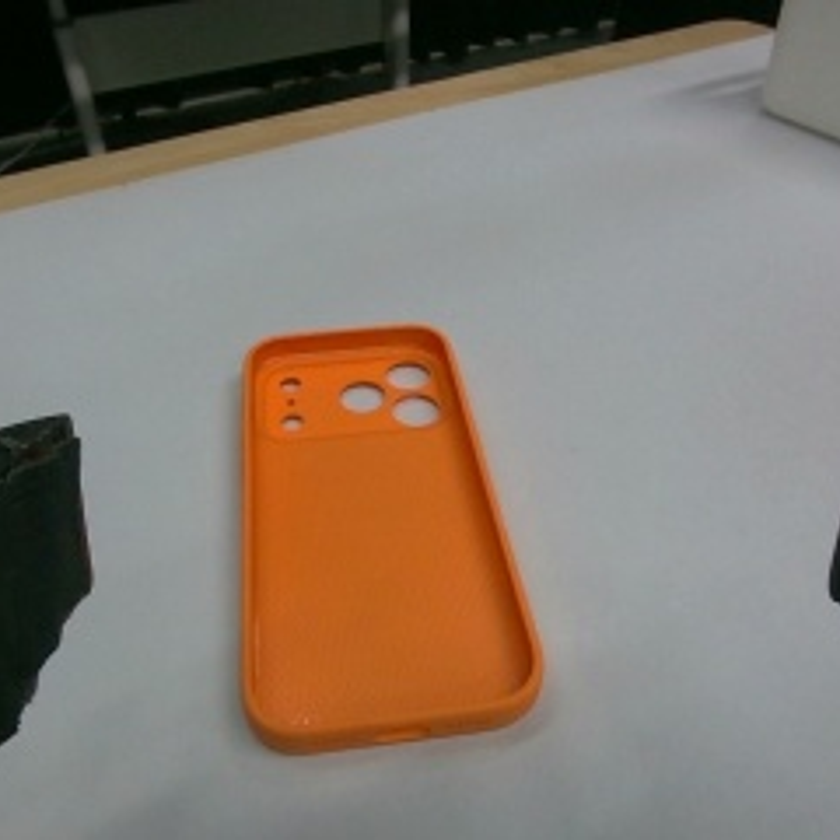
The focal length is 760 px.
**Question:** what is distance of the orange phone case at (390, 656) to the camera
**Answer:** roughly 7.8 in

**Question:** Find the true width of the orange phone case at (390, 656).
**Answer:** roughly 3.0 in

